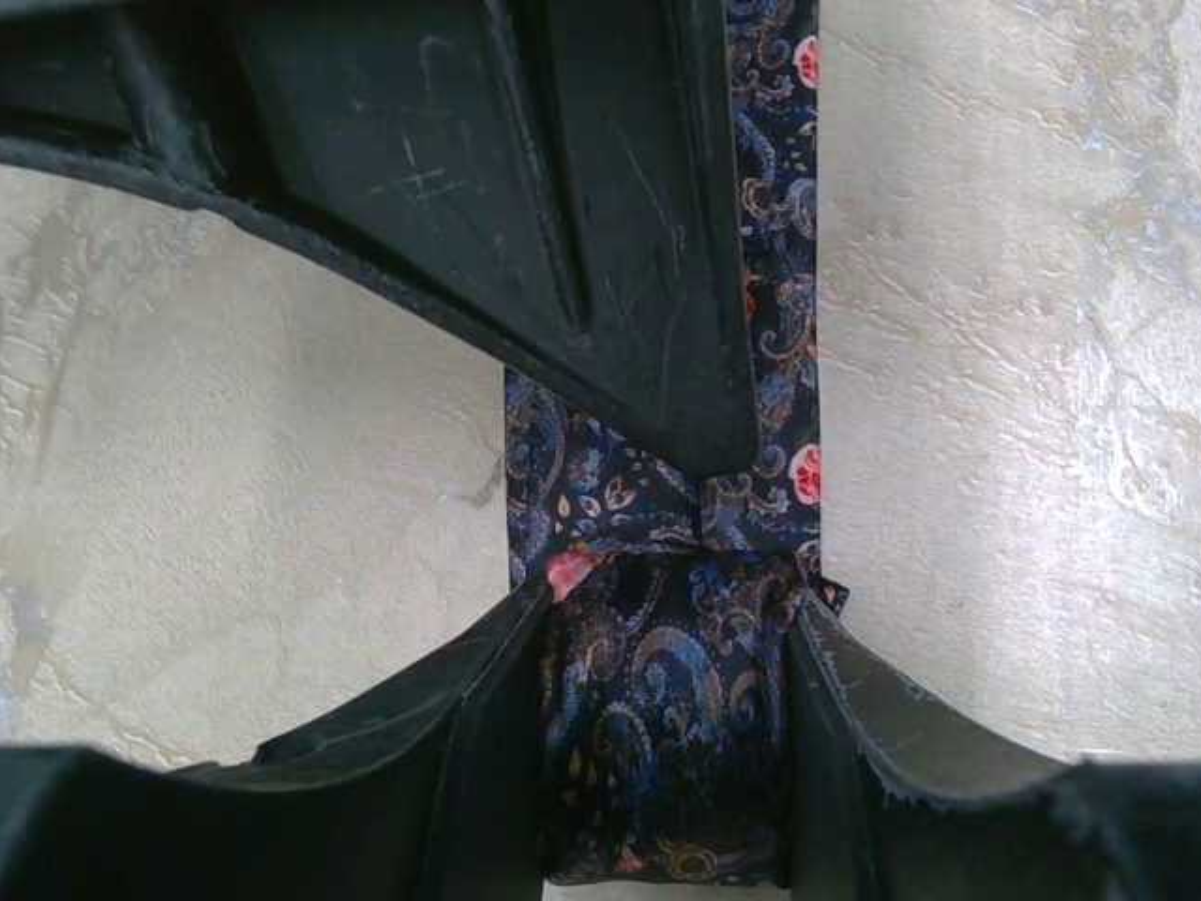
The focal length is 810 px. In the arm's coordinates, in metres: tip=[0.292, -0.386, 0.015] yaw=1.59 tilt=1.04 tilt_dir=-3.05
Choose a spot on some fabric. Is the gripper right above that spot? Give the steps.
Fabric: at (627, 526)
Where the gripper would land: (671, 587)
Error right in the picture ≈ -0.010 m
Error up in the picture ≈ 0.012 m
Picture right, in the arm's axes = (cos(yaw), sin(yaw)) = (cos(1.59), sin(1.59)) = (-0.019, 1.000)
Picture up, in the arm's axes = (-sin(yaw), cos(yaw)) = (-1.000, -0.019)
Move = error right * picture right + error up * picture up = -0.010 * (-0.019, 1.000) + 0.012 * (-1.000, -0.019) = (-0.012, -0.010) m
Goal = tip + move = (0.292, -0.386) + (-0.012, -0.010) = (0.280, -0.396) m
Distance to move = sqrt((-0.012)^2 + (-0.010)^2) = 0.016 m
Lined up (within 0.02 m)? 0.016 < 0.02, so yes
